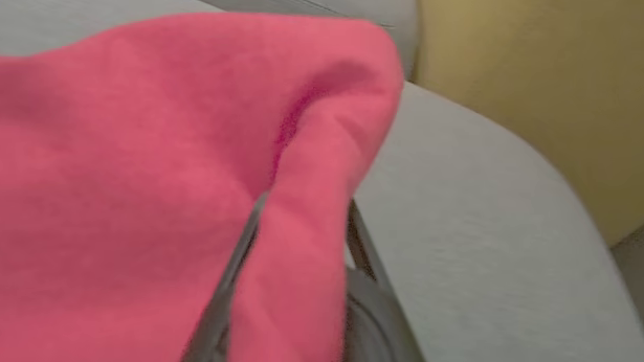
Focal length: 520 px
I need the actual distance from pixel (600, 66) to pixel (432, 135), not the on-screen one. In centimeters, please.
Around 20.2 cm.
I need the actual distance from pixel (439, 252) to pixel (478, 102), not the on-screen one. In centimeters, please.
Around 27.3 cm.
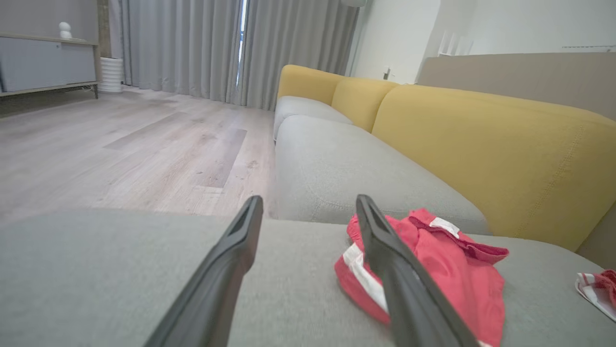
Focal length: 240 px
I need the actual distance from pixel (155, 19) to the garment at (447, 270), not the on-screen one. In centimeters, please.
Around 390.8 cm.
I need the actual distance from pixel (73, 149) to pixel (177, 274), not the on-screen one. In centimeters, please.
Around 149.8 cm.
